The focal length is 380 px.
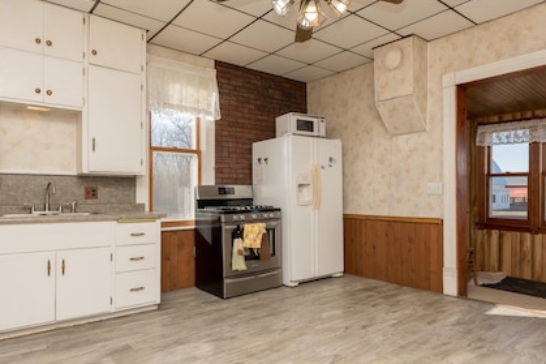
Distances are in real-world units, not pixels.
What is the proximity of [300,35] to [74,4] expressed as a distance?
2128 millimetres

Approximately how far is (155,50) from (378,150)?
3.00m

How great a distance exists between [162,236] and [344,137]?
281cm

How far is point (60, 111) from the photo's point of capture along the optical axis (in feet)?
12.4

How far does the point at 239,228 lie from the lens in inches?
169

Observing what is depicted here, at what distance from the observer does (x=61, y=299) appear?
10.5ft

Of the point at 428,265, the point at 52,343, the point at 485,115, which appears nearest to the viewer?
the point at 52,343

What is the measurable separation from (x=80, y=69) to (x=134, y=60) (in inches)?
21.5

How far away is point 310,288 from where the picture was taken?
450cm

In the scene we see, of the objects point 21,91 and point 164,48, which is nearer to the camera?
point 21,91

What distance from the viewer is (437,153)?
4.24 metres

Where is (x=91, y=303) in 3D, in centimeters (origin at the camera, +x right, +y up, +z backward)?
(-158, -107, -335)

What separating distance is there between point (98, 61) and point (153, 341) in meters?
2.64

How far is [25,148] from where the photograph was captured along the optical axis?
3683 millimetres

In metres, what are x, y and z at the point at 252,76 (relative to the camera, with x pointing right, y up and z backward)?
(-0.28, 1.47, -5.35)

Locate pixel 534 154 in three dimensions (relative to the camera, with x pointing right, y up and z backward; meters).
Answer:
(3.75, 0.39, -5.32)

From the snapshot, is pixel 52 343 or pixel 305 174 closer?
pixel 52 343

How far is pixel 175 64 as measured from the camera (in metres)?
4.58

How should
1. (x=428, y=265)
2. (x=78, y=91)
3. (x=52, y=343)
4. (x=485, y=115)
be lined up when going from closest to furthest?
(x=52, y=343) < (x=78, y=91) < (x=428, y=265) < (x=485, y=115)

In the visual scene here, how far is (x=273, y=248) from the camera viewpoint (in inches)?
180

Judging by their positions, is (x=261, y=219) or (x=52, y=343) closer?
(x=52, y=343)

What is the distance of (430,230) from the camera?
14.1 ft

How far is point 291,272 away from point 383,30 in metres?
2.95
